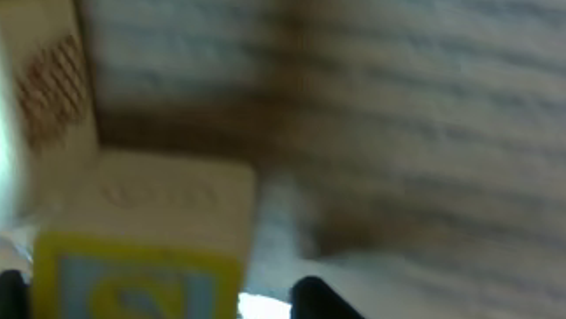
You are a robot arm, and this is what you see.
(1) depth of pixel column 489, row 65
Measure in inches. No need to be exact. Digits only.
Solution: 4
(2) Depth estimate for pixel column 538, row 55, please. Measure in inches. No need to be exact. Digits only.
Solution: 4
(3) distance from camera to pixel column 90, row 318? Measure in inches. No need to be exact. Digits only.
Solution: 3
(4) Tell me how far it is between pixel column 228, row 221 and pixel column 545, row 174. Measure in inches. No need to be exact. Digits only.
Solution: 2
